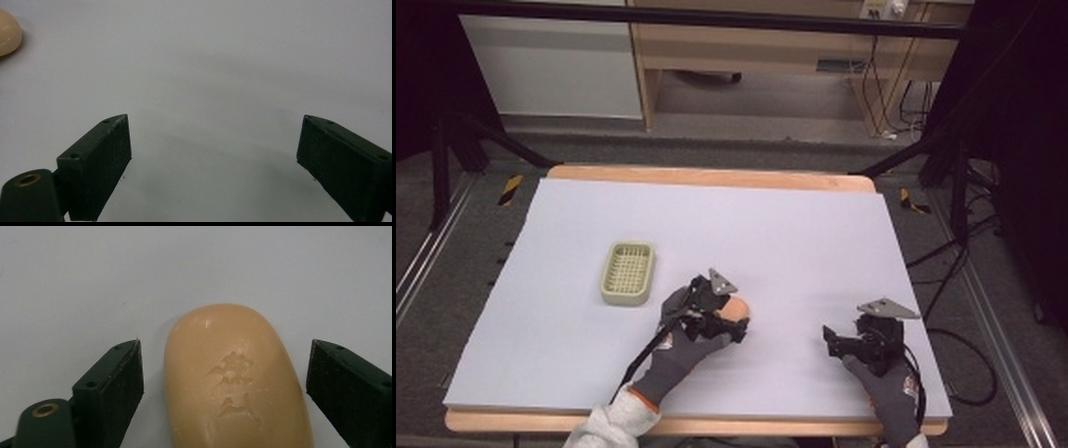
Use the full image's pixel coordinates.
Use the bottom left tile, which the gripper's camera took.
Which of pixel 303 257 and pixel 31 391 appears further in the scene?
pixel 303 257

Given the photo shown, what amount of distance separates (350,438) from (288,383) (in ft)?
0.099

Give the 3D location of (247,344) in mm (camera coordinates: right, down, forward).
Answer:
(23, 3, 106)

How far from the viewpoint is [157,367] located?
127 millimetres

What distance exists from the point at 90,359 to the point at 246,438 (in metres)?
0.089

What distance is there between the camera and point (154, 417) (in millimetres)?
116

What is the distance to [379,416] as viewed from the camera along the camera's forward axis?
6.4cm

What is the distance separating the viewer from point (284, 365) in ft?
0.343

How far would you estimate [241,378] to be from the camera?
9.9 cm

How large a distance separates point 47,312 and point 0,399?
0.167ft

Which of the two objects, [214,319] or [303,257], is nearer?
[214,319]

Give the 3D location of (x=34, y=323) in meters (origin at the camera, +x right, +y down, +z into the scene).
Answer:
(-0.092, -0.008, 0.138)

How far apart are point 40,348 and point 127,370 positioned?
0.079 m

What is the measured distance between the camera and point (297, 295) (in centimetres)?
14.7

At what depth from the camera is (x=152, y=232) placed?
169mm

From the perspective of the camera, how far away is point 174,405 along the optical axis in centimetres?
10.1

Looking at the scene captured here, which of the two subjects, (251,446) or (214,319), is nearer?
(251,446)
